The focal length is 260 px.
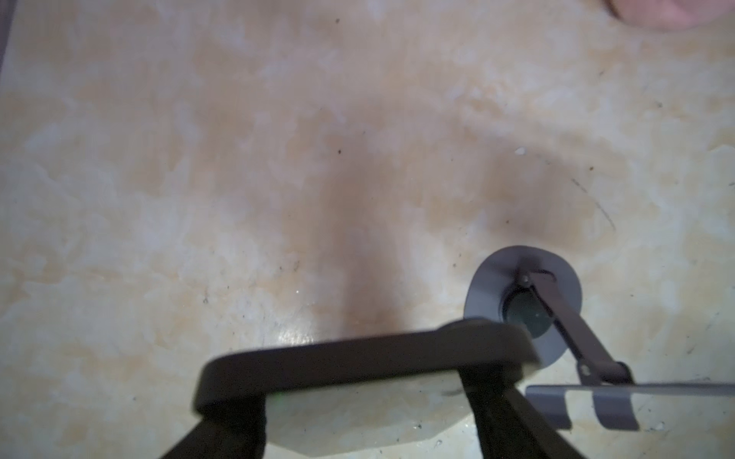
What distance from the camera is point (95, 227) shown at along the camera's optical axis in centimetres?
16.6

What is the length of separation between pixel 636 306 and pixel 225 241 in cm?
29.2

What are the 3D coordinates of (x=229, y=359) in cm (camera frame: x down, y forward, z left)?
(2.5, 5.3, 2.9)

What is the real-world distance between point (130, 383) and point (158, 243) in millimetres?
93

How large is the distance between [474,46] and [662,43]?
127 mm

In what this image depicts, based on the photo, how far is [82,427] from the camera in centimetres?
17.6

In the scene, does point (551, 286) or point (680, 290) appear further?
point (680, 290)

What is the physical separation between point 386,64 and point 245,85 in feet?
0.294

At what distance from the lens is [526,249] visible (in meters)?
0.180

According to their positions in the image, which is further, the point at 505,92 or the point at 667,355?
the point at 667,355

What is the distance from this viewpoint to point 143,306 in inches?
6.76

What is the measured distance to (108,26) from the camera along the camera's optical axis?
6.18 inches

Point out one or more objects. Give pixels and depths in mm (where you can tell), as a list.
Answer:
- black phone (366, 358)
- grey phone stand (525, 293): 173 mm

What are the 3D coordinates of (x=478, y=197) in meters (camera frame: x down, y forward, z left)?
(-0.019, 0.176, -0.072)

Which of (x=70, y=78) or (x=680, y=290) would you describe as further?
(x=680, y=290)

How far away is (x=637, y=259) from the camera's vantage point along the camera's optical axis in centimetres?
18.4

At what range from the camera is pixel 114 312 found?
0.171 meters

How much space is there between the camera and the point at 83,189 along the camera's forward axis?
0.538ft
